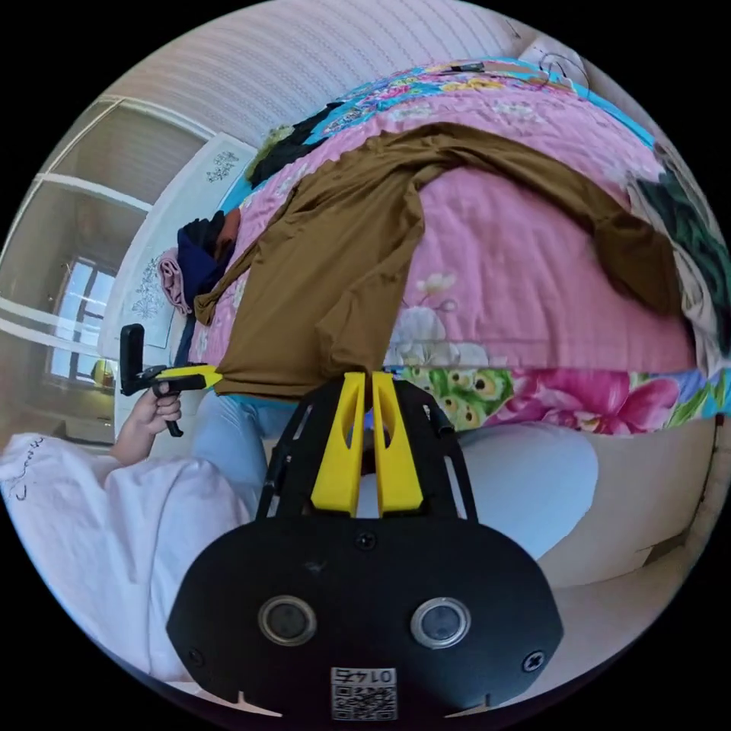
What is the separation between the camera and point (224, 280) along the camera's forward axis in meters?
0.467

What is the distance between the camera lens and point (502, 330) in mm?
155

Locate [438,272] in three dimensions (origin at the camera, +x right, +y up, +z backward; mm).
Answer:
(74, 97, -187)

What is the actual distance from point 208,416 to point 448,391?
0.519 metres

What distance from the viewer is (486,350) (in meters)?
0.165

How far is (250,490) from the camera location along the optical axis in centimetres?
26.8

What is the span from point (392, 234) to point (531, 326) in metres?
0.181

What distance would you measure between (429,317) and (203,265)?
2.260 ft

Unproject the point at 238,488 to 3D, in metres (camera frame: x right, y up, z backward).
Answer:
(-0.184, -0.171, -0.260)

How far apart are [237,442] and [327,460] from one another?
0.412 metres

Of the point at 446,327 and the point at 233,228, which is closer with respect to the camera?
the point at 446,327

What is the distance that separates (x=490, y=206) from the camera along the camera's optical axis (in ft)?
0.518

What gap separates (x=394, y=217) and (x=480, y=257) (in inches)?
4.85

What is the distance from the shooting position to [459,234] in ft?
0.587

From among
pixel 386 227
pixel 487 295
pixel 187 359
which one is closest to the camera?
pixel 487 295

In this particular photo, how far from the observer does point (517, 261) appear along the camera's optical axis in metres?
0.144

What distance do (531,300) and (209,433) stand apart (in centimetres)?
56.4

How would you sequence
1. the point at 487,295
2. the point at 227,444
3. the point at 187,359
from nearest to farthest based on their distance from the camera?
the point at 487,295
the point at 227,444
the point at 187,359

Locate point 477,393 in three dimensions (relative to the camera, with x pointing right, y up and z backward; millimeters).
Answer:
(105, -18, -179)

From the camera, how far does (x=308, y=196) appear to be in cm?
33.7

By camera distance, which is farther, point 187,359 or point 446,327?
point 187,359

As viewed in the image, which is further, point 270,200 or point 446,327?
point 270,200

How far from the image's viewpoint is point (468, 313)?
17.0cm
